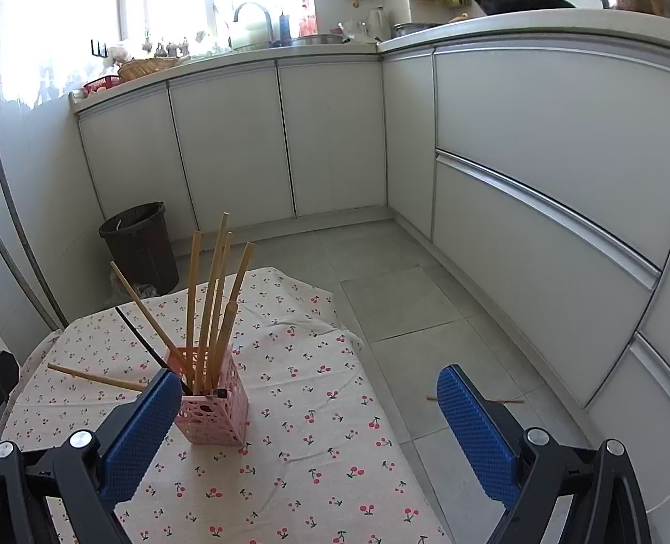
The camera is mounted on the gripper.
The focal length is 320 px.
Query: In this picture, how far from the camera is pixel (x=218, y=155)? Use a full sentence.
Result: Looking through the camera, pixel (x=218, y=155) is about 107.1 centimetres away.
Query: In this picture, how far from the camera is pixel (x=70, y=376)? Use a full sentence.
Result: Looking through the camera, pixel (x=70, y=376) is about 37.9 centimetres away.
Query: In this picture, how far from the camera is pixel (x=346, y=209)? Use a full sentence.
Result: Looking through the camera, pixel (x=346, y=209) is about 133.2 centimetres away.
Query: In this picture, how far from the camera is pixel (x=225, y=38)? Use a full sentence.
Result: Looking through the camera, pixel (x=225, y=38) is about 126.2 centimetres away.
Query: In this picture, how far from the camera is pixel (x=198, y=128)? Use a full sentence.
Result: Looking through the camera, pixel (x=198, y=128) is about 99.7 centimetres away.
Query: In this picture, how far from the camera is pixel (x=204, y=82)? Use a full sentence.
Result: Looking through the camera, pixel (x=204, y=82) is about 91.6 centimetres away.
